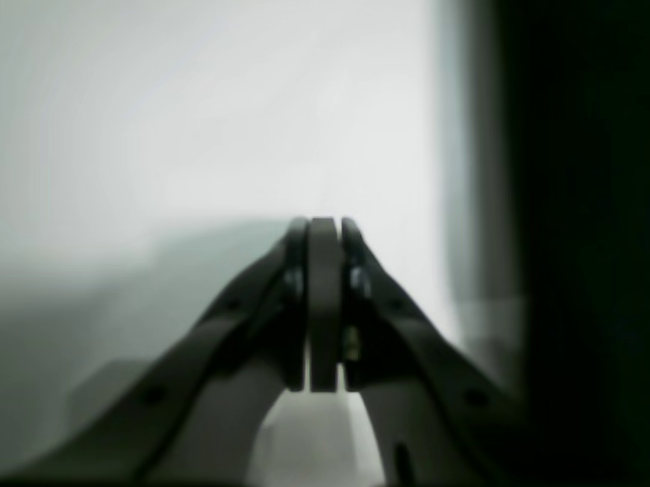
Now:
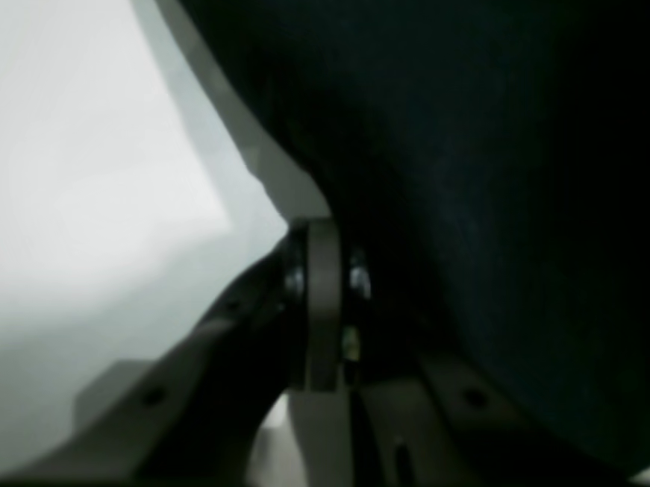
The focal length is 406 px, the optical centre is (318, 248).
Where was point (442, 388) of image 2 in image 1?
on the gripper
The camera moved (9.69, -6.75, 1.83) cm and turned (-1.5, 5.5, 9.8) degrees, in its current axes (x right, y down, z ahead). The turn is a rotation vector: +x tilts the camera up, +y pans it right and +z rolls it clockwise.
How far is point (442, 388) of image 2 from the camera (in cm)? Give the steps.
In image 1: it moves with the camera, so can't triangulate
Depth ≈ 6.5 cm
